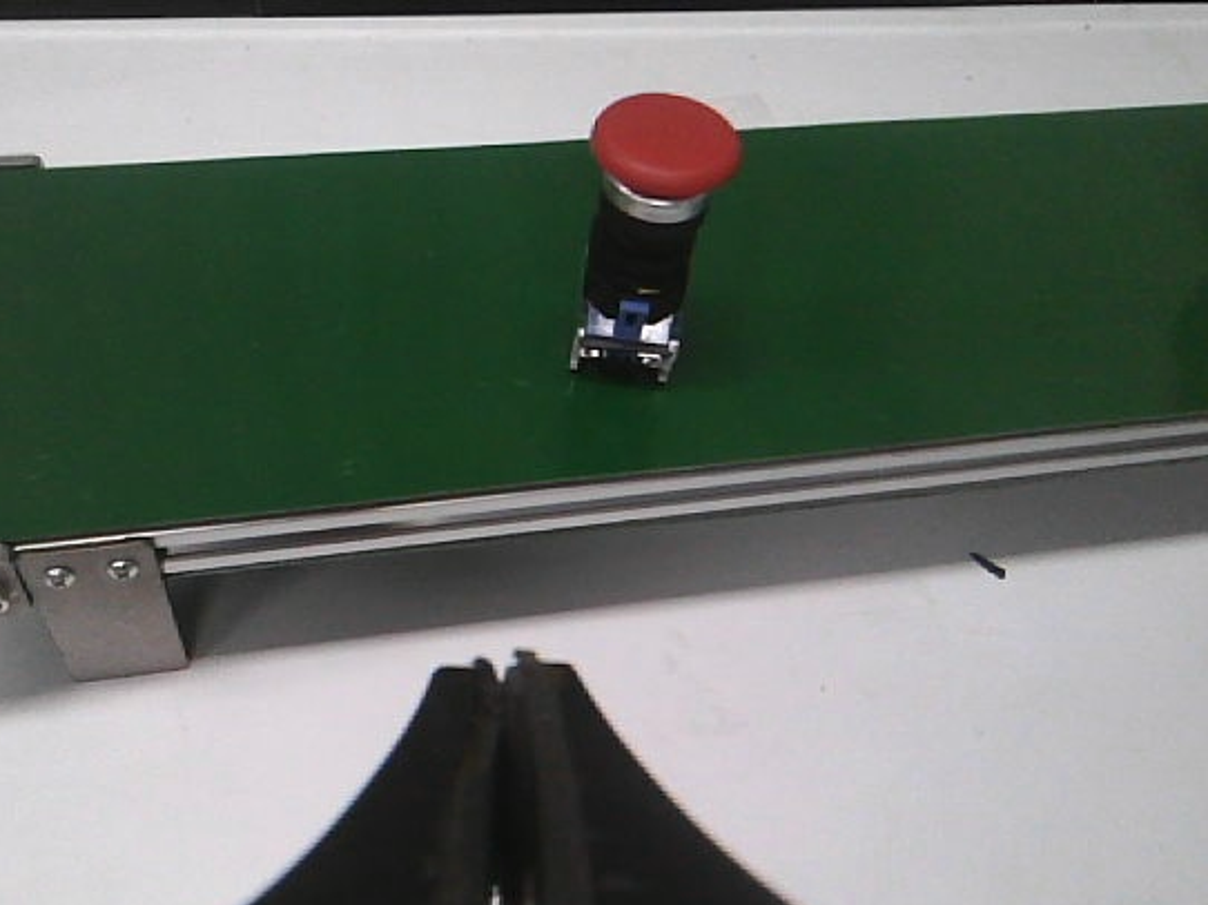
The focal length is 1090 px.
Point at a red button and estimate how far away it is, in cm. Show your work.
Location: (660, 143)
Endpoints: (593, 147), (741, 147)
Apparent size = 741 - 593 = 148 px
Actual size: about 3.7 cm
Depth = focal length * actual size / apparent size = 1090 * 3.7 / 148 = 27.2 cm
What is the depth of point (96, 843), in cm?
30.5
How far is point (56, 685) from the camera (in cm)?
33.2
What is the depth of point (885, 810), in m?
0.328
